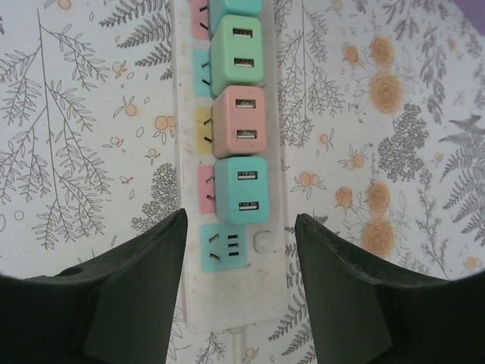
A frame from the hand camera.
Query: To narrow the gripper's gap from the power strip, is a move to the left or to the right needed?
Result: left
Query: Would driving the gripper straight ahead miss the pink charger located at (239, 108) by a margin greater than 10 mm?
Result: Yes
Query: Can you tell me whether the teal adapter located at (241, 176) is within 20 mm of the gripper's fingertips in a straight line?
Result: No
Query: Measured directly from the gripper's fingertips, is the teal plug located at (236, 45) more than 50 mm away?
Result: Yes
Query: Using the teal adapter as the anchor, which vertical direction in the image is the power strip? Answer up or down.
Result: down
